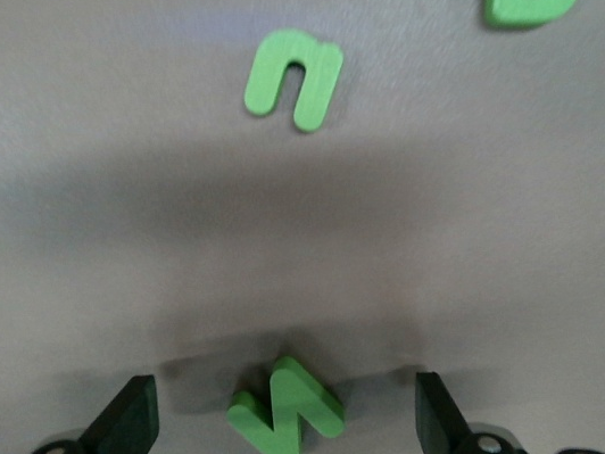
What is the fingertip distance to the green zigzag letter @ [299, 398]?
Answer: Estimated at 2.1 centimeters.
